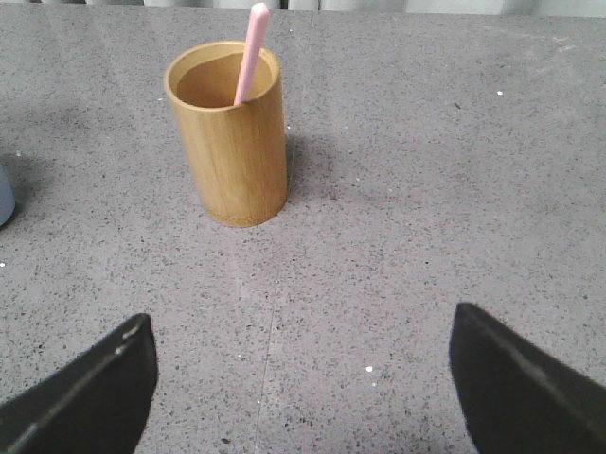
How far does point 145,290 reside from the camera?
0.366 m

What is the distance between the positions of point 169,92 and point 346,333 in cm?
21.0

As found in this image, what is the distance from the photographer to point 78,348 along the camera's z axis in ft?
1.107

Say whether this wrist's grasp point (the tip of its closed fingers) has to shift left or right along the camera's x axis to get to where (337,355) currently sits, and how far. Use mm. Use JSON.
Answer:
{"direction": "right", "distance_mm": 24}

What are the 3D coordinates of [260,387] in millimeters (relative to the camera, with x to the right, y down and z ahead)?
(-27, 117, 318)

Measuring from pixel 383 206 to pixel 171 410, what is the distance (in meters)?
0.234

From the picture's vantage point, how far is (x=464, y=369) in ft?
0.348

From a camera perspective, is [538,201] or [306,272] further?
[538,201]

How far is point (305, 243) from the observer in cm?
39.1

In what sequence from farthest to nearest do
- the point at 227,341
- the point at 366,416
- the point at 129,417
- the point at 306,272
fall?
the point at 306,272, the point at 227,341, the point at 366,416, the point at 129,417

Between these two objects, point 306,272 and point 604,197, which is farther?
point 604,197

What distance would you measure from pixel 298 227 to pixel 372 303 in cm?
9.2

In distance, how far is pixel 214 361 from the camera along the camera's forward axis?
0.330 m

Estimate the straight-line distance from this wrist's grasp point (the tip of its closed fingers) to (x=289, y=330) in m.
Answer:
0.233

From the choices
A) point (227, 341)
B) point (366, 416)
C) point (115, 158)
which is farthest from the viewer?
point (115, 158)

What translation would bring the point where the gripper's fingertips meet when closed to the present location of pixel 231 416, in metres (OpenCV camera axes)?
(-0.048, 0.099, 0.190)

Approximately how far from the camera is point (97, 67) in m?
0.555

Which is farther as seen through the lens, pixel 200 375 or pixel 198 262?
pixel 198 262

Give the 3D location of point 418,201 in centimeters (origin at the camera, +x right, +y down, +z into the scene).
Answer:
(10.6, -1.3, 41.8)

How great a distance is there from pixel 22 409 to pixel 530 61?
604 mm

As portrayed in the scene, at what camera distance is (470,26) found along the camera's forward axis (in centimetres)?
59.4

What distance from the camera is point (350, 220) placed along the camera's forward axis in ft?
1.331

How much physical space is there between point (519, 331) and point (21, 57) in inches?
24.13

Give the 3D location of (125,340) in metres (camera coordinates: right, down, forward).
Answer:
(-0.036, 0.025, 0.096)

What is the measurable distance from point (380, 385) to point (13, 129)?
17.37 inches

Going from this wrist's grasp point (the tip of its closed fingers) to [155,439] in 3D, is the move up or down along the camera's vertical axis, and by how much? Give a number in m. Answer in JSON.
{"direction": "down", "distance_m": 0.110}

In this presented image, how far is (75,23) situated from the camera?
2.023ft
